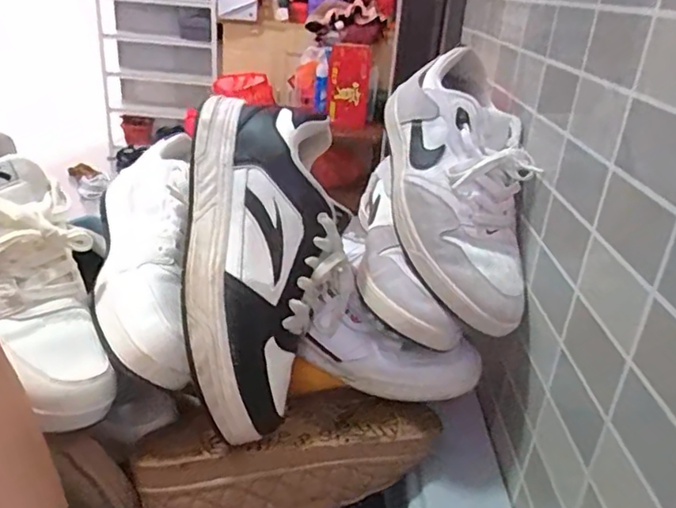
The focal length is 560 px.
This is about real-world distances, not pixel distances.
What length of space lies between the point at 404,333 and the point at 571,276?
13.2cm

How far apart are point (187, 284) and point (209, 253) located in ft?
0.10

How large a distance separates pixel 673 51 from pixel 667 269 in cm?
10.7

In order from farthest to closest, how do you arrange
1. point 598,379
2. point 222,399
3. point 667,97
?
point 222,399 > point 598,379 > point 667,97

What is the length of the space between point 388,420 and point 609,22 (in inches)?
12.79

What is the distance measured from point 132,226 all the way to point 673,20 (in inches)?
17.07

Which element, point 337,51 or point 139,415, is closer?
point 139,415

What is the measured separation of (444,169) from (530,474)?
242mm

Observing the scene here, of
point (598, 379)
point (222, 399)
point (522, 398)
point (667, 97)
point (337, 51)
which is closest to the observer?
point (667, 97)

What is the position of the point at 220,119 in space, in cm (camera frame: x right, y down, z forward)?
(-9.5, -10.9, 45.4)

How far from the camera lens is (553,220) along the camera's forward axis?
16.08 inches

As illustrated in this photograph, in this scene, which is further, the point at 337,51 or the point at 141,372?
the point at 337,51

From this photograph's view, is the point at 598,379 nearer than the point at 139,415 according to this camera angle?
Yes

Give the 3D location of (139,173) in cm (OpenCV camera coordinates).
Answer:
(-19.9, -8.0, 55.9)

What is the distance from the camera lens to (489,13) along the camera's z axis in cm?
60.6

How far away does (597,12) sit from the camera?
0.36m

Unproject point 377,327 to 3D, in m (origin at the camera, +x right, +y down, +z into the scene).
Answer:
(0.034, 0.063, 0.487)

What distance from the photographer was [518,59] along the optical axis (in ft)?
1.66

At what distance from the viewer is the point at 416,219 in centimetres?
45.3

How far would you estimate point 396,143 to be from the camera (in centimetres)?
51.1

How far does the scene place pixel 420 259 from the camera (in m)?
0.45

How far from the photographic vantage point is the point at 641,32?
0.30 meters

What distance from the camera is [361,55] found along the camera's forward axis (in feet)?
7.95
